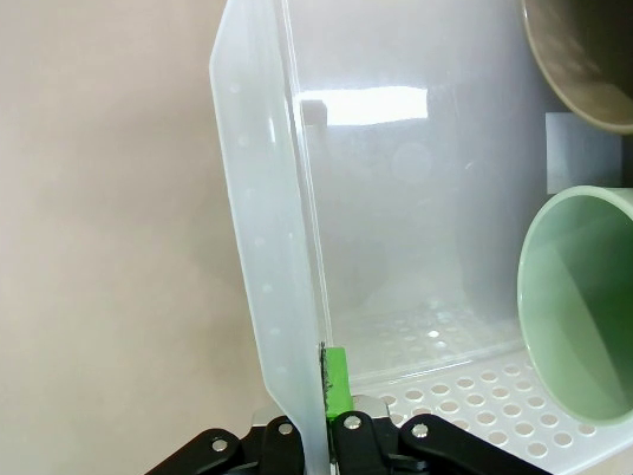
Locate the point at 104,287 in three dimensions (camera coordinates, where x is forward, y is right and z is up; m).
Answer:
(0.189, -0.102, -0.024)

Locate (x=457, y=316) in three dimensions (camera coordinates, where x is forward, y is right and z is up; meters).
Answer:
(0.205, 0.071, -0.039)

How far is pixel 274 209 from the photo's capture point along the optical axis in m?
0.087

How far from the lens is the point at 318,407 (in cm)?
9.9

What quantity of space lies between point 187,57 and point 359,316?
0.140m

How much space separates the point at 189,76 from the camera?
0.165m

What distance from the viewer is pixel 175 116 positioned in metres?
0.170

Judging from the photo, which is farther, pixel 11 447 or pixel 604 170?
pixel 11 447

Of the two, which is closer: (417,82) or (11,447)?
(417,82)

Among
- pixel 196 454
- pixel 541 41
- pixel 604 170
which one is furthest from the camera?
pixel 604 170

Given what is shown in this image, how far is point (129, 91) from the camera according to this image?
0.166 metres

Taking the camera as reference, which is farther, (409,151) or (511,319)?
(511,319)

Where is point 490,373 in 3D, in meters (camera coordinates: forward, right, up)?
(0.202, 0.091, -0.070)

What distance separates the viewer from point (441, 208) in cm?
18.8

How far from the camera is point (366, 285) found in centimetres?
19.5

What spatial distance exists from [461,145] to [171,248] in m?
0.137

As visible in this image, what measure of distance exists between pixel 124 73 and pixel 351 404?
0.520 feet

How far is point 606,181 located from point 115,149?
0.814ft

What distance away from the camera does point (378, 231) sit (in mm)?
188

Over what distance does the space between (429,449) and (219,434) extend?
0.050 metres

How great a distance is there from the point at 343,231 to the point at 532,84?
115 mm

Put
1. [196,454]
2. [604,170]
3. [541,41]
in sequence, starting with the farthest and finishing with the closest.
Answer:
1. [604,170]
2. [541,41]
3. [196,454]

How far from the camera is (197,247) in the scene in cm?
18.5
